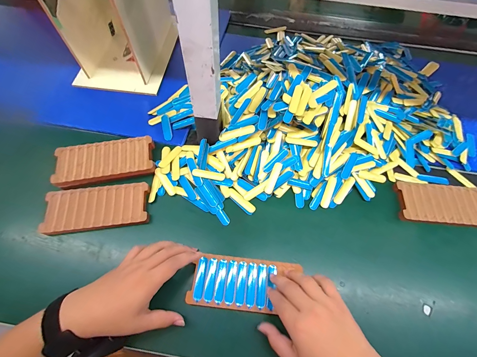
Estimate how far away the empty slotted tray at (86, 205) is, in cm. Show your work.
Edges: (38, 226), (148, 215)
Actual size ~ 19.4 cm
Apparent size = sqrt((148 - 38)**2 + (226 - 215)**2) = 111 px
Focal length ~ 240 px
Distance = focal length * actual size / apparent size = 240 * 19.4 / 111 = 41.9 cm
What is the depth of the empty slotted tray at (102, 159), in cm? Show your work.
Edges: (50, 177), (153, 162)
Actual size ~ 19.5 cm
Apparent size = sqrt((153 - 50)**2 + (177 - 162)**2) = 104 px
Distance = focal length * actual size / apparent size = 240 * 19.5 / 104 = 45.0 cm
